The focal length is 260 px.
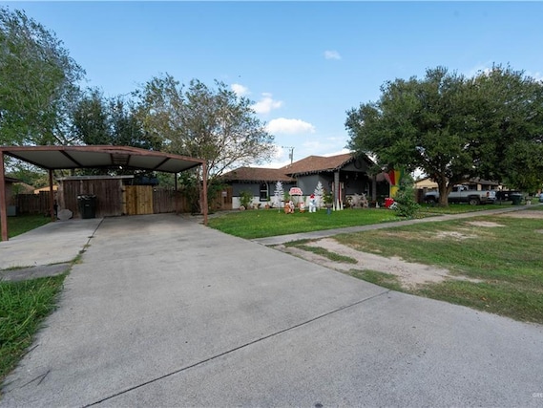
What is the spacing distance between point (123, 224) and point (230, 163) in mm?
6664

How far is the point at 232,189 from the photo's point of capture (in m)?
20.6

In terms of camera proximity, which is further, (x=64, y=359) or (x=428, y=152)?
(x=428, y=152)

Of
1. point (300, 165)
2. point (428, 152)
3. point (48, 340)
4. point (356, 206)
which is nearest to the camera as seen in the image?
point (48, 340)

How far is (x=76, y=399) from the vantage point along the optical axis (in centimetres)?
185

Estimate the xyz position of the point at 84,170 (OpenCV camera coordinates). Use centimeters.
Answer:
(-1406, -251, 2004)

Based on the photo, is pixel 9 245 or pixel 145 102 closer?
pixel 9 245

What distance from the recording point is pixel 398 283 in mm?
4033

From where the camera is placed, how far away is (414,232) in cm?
876

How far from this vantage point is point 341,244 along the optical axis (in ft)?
23.1

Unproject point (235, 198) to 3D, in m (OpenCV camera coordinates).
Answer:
(-2.86, -0.45, 20.63)

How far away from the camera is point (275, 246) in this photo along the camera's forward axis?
22.1 feet

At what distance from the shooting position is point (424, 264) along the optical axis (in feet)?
16.9

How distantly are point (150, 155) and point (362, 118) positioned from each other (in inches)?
732

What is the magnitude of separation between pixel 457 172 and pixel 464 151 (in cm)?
228

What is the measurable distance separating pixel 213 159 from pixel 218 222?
15.3 ft

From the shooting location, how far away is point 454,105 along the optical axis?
1616cm

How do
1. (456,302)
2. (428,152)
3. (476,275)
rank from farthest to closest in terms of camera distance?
1. (428,152)
2. (476,275)
3. (456,302)

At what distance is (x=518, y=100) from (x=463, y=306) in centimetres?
2082

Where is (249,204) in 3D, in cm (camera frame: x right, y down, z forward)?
(-172, 1, 2051)

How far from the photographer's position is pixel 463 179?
2028 centimetres

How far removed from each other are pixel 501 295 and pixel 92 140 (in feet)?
73.0
